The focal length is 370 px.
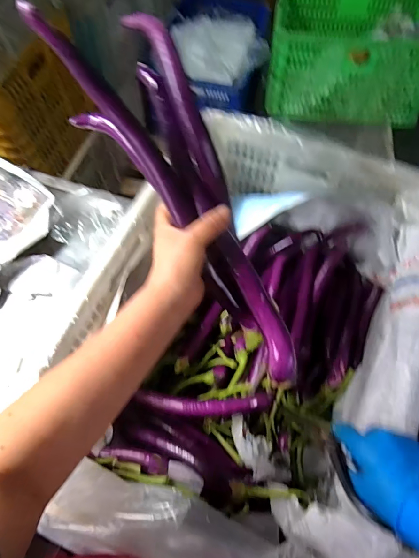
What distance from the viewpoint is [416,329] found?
45.9cm

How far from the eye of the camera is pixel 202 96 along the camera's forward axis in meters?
1.417

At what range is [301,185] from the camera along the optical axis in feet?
2.217

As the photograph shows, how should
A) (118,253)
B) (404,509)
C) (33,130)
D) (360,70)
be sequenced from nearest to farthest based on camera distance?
(404,509)
(118,253)
(33,130)
(360,70)

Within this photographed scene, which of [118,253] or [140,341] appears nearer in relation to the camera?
[140,341]

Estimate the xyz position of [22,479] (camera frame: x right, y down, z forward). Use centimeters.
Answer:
(-13.9, 14.9, 27.7)

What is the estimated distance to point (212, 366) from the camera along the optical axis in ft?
2.116

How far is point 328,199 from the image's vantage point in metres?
0.679

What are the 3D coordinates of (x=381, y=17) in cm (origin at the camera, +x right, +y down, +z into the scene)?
(68.2, -104.2, 148.3)

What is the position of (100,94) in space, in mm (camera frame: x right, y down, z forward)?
(-97, -165, 334)

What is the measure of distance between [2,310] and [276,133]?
20.52 inches

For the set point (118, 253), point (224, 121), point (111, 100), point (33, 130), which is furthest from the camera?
point (33, 130)

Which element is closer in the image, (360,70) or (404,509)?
(404,509)

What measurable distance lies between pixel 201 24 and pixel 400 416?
5.467 ft

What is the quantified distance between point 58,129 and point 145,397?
2.917ft

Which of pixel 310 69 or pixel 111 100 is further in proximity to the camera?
pixel 310 69

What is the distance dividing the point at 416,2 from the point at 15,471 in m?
1.867

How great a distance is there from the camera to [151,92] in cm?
38.0

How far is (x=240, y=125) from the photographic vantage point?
0.623m

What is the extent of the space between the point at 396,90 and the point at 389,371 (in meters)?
1.271

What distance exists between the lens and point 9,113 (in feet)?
2.958

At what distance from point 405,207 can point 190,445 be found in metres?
0.503

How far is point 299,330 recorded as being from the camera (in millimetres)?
609
